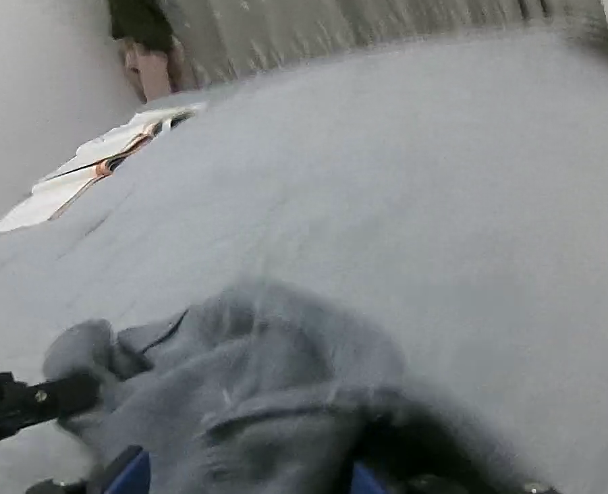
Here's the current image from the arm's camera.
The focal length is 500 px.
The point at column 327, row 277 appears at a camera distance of 38.5 cm.
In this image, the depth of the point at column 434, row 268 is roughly 35.4 cm.
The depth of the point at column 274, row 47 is 237.8 cm.
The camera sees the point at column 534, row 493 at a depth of 8.2 cm.
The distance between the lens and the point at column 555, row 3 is 185.9 cm.
